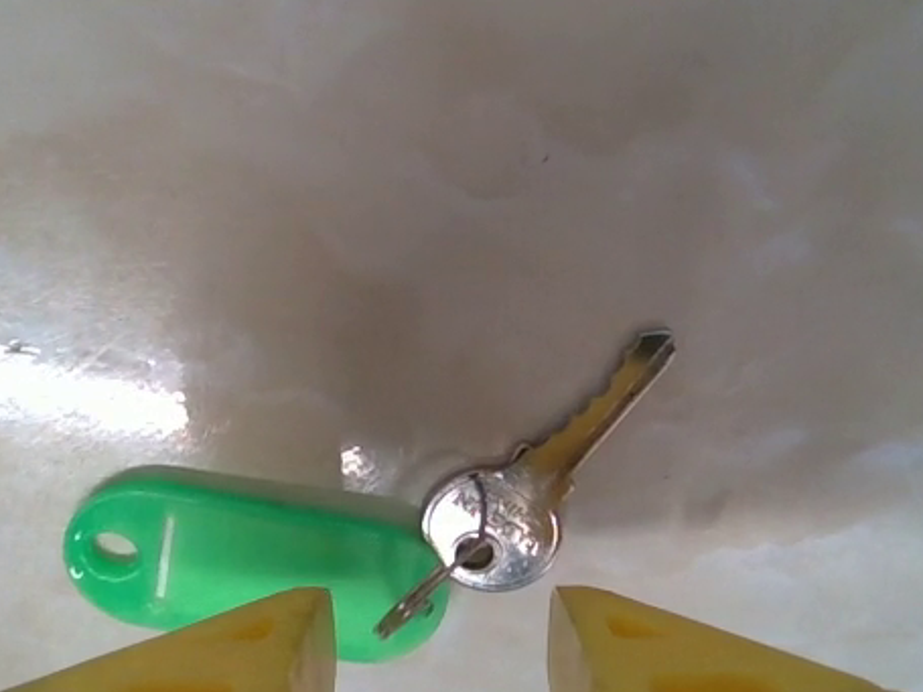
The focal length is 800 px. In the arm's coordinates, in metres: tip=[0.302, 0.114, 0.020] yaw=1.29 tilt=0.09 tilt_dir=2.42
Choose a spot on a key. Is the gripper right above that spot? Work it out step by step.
Key: pixel (544, 475)
Where the gripper would land: (439, 560)
Gap right in the picture ≈ 0.013 m
Gap up in the picture ≈ 0.012 m
Picture right, in the arm's axes = (cos(yaw), sin(yaw)) = (cos(1.29), sin(1.29)) = (0.277, 0.961)
Picture up, in the arm's axes = (-sin(yaw), cos(yaw)) = (-0.961, 0.277)
Move = gap right × picture right + gap up × picture up = 0.013 × (0.277, 0.961) + 0.012 × (-0.961, 0.277) = (-0.008, 0.016) m
Target = tip + move = (0.302, 0.114) + (-0.008, 0.016) = (0.294, 0.130) m
Length of the move = √((-0.008)² + 0.016²) = 0.018 m
Lined up (within 0.02 m)? 0.018 < 0.02, so yes
